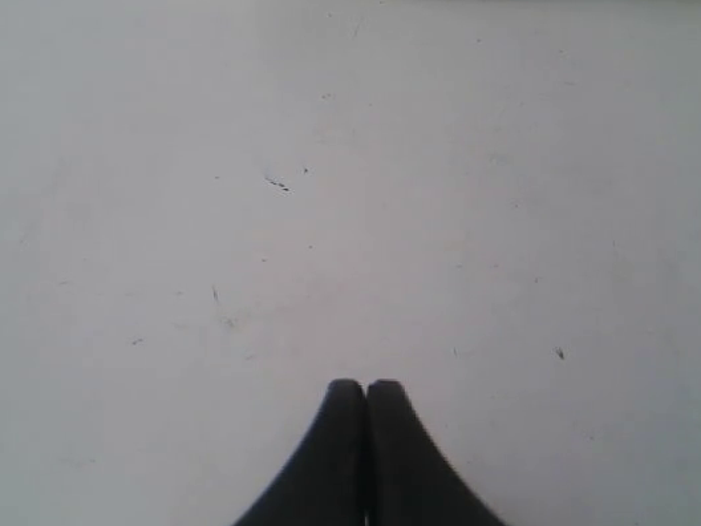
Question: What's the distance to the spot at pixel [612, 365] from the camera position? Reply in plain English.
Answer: Depth: 25.1 cm.

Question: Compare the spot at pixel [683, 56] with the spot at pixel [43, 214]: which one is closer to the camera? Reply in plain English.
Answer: The spot at pixel [43, 214].

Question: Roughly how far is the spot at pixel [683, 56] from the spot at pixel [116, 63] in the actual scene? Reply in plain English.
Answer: 33.8 cm or so.

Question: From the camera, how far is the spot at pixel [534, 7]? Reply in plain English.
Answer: About 43.4 cm.

